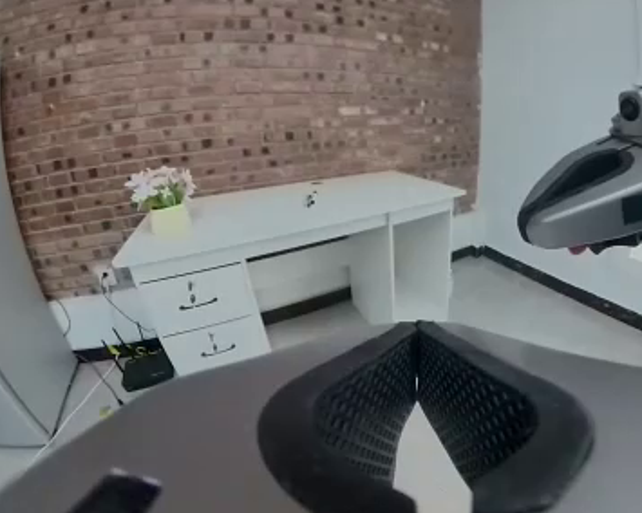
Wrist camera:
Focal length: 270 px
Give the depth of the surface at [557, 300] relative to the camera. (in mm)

Roughly 1310 mm.

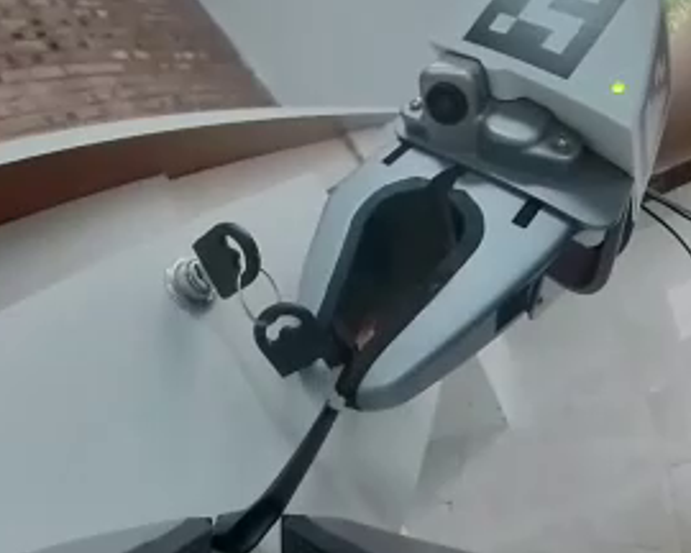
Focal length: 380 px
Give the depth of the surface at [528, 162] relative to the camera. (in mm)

Roughly 146 mm.

